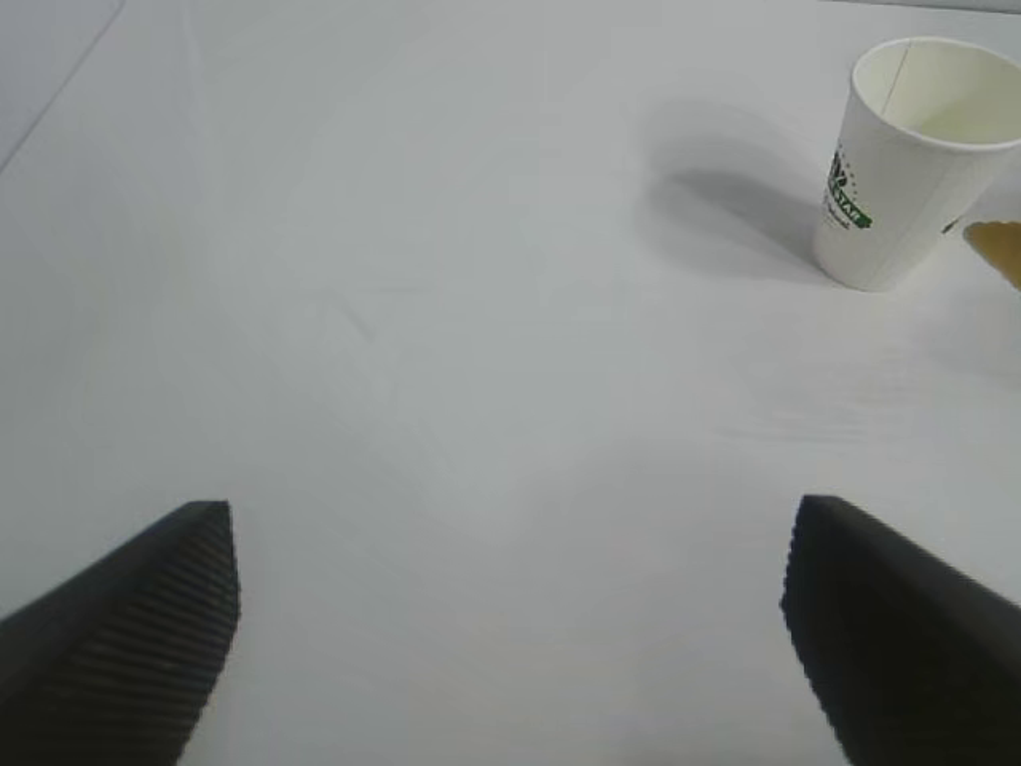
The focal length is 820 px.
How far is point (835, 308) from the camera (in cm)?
46.0
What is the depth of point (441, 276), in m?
0.47
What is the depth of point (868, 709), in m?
0.10
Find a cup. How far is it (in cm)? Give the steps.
Position in the image: (898, 200)
Edge pixels: (896, 283), (952, 40)
Size in the image = sqrt((952 - 896)^2 + (283 - 40)^2) = 249 px
Real size ≈ 12.5 cm
Depth = focal length * real size / size in the image = 820 * 12.5 / 249 = 41.2 cm
